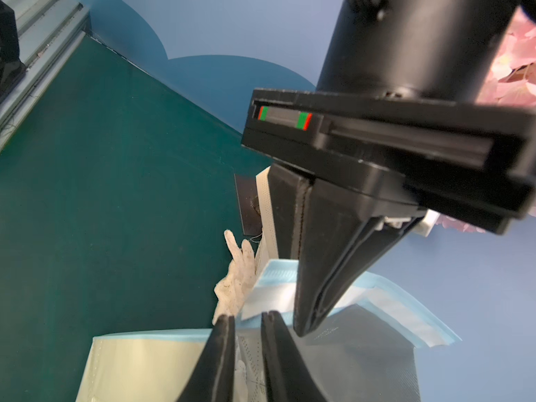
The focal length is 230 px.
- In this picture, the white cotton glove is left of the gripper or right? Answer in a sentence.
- Horizontally, the white cotton glove is offset from the gripper to the left.
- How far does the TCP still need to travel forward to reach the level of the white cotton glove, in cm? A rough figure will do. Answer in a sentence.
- Along the tool axis, the white cotton glove sits beyond the tool tip by 26 centimetres.
